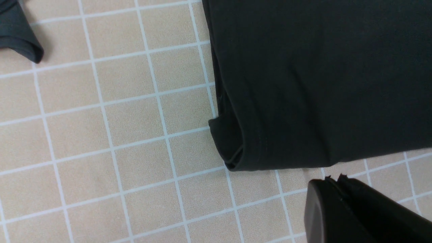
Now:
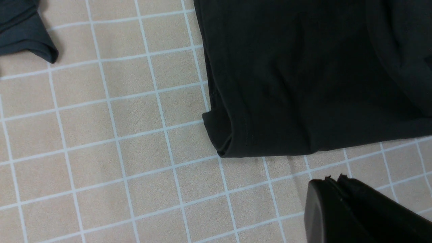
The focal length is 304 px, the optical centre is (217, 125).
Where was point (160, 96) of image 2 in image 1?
[161, 99]
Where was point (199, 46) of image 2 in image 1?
[206, 42]
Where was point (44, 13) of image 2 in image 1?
[27, 4]
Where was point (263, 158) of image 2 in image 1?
[275, 170]
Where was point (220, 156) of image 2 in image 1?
[229, 168]
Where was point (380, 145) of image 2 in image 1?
[404, 154]
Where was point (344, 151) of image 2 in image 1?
[365, 161]
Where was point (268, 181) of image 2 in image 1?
[281, 194]
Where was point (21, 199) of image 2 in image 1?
[6, 218]
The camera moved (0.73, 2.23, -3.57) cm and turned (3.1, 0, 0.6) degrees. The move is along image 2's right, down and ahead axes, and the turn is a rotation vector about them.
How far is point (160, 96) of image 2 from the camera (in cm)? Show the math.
Match in image 1: (161, 99)
Lens distortion: small
With the camera's turn undone = (161, 99) rotated by (-3.1, 0, -0.6) degrees = (161, 116)
Shift in y = 116 - 96 = 20 px
Pixels from centre = 116 - 125 = -9 px
Depth = (focal length × move down - pixels from centre × move ahead) / shift = (304 × 2.23 - (-9) × (-3.57)) / 20 = (677.92 - 32.13) / 20 = 645.79 / 20 = 32.3 cm
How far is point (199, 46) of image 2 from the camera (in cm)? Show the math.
Match in image 1: (206, 42)
Lens distortion: small
With the camera's turn undone = (206, 42) rotated by (-3.1, 0, -0.6) degrees = (205, 60)
Shift in y = 60 - 46 = 14 px
Pixels from centre = 60 - 125 = -65 px
Depth = (focal length × move down - pixels from centre × move ahead) / shift = (304 × 2.23 - (-65) × (-3.57)) / 14 = (677.92 - 232.05) / 14 = 445.87 / 14 = 31.8 cm
